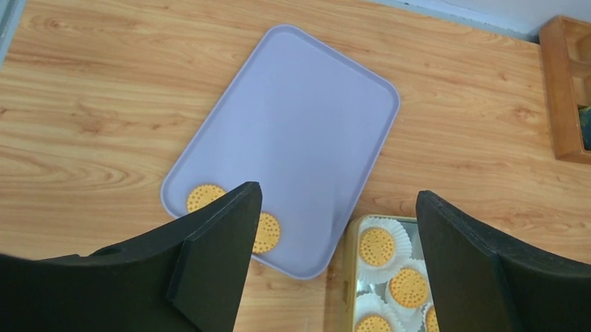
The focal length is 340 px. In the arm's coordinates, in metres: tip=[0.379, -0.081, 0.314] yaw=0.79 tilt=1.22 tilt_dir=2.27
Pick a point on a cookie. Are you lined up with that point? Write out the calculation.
Cookie: pixel (269, 231)
Going straight down, the gripper lands at: (278, 241)
Gap right in the image: about -0.012 m
Gap up in the image: about 0.011 m
Image right, in the arm's axes = (cos(yaw), sin(yaw)) = (cos(0.79), sin(0.79)) = (0.704, 0.710)
Image up, in the arm's axes = (-sin(yaw), cos(yaw)) = (-0.710, 0.704)
Move = gap right * image right + gap up * image up = -0.012 * (0.704, 0.710) + 0.011 * (-0.710, 0.704) = (-0.016, -0.001) m
New position = tip + move = (0.379, -0.081) + (-0.016, -0.001) = (0.363, -0.082) m
Length of the move = sqrt((-0.016)^2 + (-0.001)^2) = 0.016 m
Lined up (within 0.02 m)? 0.016 < 0.02, so yes
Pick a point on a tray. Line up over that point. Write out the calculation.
Tray: pixel (292, 133)
Going straight down, the gripper lands at: (278, 241)
Gap right in the image: about 0.008 m
Gap up in the image: about 0.142 m
Image right, in the arm's axes = (cos(yaw), sin(yaw)) = (cos(0.79), sin(0.79)) = (0.704, 0.710)
Image up, in the arm's axes = (-sin(yaw), cos(yaw)) = (-0.710, 0.704)
Move = gap right * image right + gap up * image up = 0.008 * (0.704, 0.710) + 0.142 * (-0.710, 0.704) = (-0.095, 0.106) m
New position = tip + move = (0.379, -0.081) + (-0.095, 0.106) = (0.284, 0.025) m
Length of the move = sqrt((-0.095)^2 + 0.106^2) = 0.142 m
Lined up to begin with (within 0.02 m)? 0.142 >= 0.02, so no
